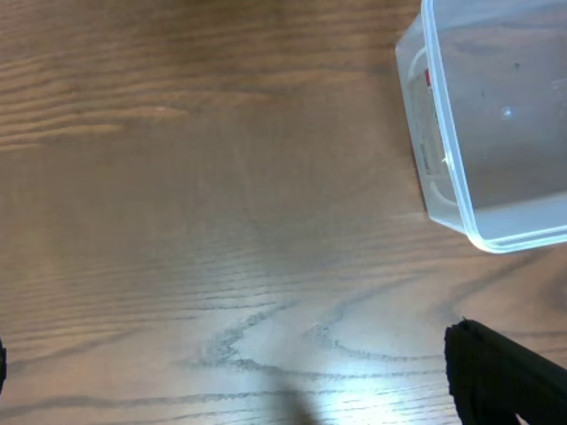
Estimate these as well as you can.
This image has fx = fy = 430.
**Question:** am i left of the container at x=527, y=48
Yes or no?
**Answer:** yes

**Question:** How far back from the lens is the container, in centimetres? A rough figure will do.
**Answer:** roughly 37 centimetres

